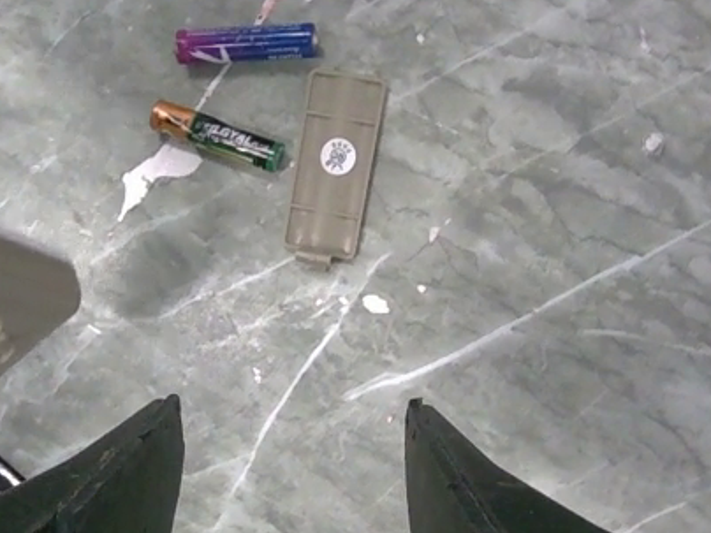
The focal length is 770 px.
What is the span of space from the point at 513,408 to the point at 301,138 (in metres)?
0.108

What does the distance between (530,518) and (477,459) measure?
0.022 meters

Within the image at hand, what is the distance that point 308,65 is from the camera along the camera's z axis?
0.241 meters

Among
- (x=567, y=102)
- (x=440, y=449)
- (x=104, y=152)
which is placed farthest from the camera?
(x=104, y=152)

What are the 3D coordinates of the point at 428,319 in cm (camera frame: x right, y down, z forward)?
(2.3, 1.7, 24.3)

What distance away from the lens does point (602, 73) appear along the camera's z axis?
0.754ft

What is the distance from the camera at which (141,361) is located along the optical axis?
25.8cm

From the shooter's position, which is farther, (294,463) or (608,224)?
(294,463)

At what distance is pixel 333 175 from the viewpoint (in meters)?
0.241

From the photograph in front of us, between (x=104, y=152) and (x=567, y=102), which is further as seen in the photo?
(x=104, y=152)

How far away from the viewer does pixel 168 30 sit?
0.246 metres

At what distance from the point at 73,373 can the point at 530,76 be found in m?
0.180

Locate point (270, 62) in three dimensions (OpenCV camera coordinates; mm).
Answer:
(-27, -63, 243)

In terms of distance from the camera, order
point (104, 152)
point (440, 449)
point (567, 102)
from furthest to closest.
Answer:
point (104, 152) > point (567, 102) > point (440, 449)

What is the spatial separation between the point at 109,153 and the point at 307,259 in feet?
0.247

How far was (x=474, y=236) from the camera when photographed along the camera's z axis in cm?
23.9

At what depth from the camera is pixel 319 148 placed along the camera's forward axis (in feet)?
0.791

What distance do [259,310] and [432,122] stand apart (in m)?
0.081

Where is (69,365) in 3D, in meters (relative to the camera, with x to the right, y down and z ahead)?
(-0.101, 0.035, 0.262)

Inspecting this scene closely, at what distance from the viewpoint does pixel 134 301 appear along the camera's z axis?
256 millimetres

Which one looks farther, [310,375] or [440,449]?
[310,375]

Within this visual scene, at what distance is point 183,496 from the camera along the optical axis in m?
0.261

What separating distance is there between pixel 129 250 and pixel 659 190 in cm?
16.8
